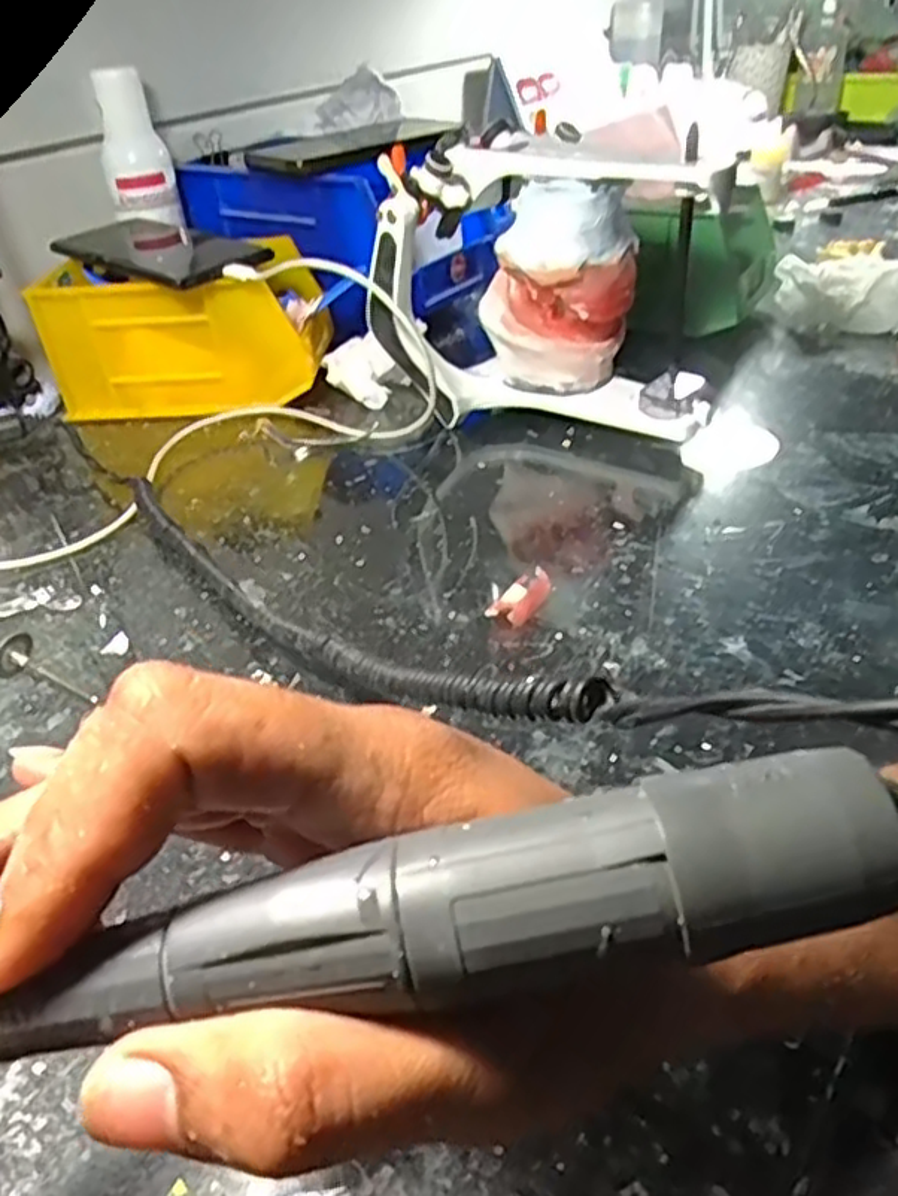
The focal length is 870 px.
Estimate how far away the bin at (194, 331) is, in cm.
58.6
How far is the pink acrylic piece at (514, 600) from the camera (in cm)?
38.1
